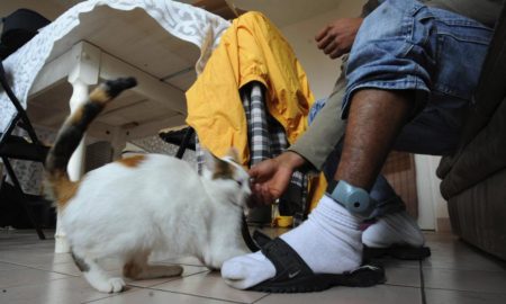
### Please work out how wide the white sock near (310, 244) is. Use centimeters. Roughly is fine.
9 centimeters

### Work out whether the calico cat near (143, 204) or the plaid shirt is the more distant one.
The plaid shirt

